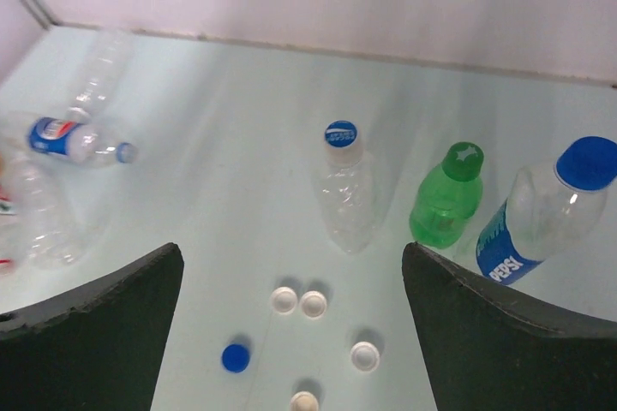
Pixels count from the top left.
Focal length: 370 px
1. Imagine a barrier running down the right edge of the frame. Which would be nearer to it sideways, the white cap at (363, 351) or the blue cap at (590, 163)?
the blue cap
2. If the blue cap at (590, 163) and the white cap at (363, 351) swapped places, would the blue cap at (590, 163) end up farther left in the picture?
yes
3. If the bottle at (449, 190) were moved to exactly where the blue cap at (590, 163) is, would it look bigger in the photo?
yes
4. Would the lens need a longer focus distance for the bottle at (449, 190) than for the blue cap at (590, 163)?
yes
